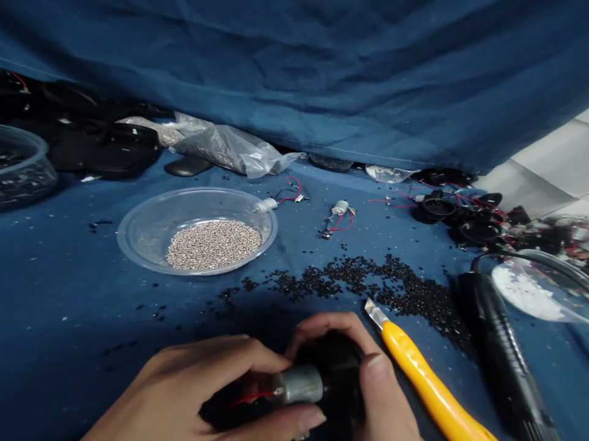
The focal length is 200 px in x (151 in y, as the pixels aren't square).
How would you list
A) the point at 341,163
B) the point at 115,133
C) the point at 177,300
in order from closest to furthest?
1. the point at 177,300
2. the point at 115,133
3. the point at 341,163

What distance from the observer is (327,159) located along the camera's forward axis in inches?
18.21

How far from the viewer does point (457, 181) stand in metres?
0.559

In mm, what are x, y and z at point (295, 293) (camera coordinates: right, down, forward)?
(1, 114, 228)

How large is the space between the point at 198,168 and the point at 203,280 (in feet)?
0.859

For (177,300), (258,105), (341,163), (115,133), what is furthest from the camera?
(341,163)

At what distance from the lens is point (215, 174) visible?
14.27 inches

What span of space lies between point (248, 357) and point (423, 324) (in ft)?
0.741

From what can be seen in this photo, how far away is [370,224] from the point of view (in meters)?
0.345

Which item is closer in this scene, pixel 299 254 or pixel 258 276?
pixel 258 276

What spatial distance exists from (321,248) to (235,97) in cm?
37.4

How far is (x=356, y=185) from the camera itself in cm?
42.9

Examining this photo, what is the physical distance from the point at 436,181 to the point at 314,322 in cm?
56.5

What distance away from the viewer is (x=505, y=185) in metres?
0.483

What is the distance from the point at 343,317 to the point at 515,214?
57.8 centimetres

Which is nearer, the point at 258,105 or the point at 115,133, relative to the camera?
the point at 115,133

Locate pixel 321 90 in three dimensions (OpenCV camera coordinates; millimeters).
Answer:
(49, -303, 343)

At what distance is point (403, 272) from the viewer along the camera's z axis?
0.278 metres

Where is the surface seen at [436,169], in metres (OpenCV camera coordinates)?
(0.396, -0.188, 0.515)

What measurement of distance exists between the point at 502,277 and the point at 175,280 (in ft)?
1.549

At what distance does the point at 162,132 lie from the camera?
1.255ft

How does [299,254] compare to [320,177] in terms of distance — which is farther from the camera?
[320,177]

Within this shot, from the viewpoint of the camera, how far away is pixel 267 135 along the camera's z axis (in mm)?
390
